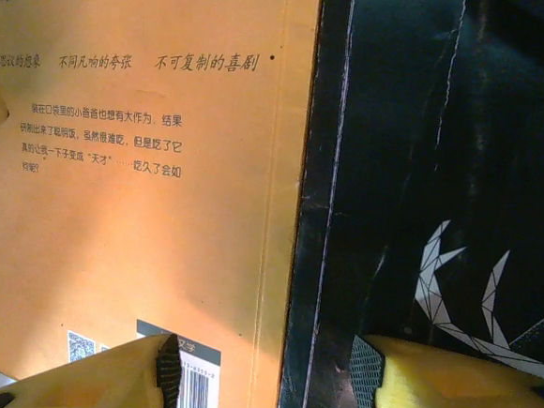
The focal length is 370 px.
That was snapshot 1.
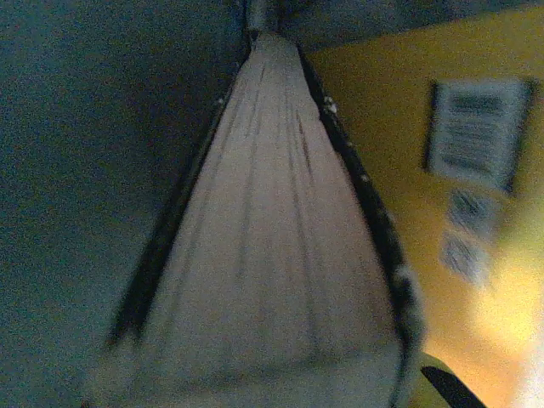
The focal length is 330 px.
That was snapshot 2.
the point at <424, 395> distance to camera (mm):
55
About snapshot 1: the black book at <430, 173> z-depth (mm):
80
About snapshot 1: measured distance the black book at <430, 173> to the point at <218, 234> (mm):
58
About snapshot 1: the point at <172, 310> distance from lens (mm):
117
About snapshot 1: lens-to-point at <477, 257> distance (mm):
78
